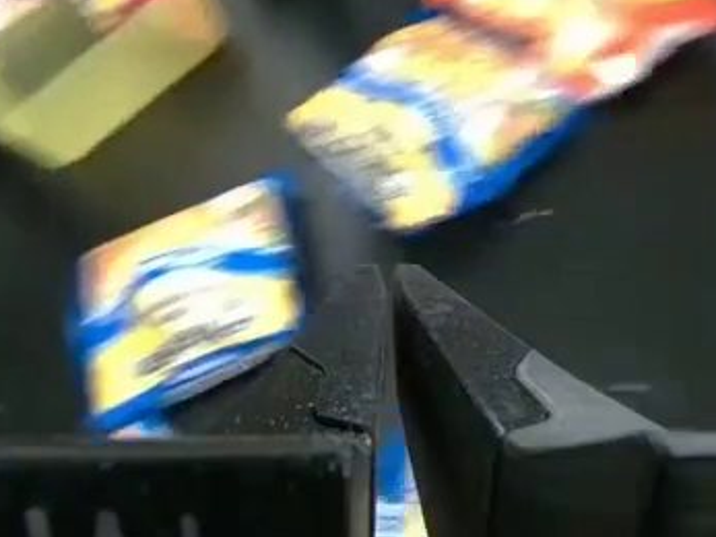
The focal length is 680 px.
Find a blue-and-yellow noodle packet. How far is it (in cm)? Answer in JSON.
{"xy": [188, 304], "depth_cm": 34.5}
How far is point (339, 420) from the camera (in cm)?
6.2
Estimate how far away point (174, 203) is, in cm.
44.9
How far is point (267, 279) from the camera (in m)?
0.35
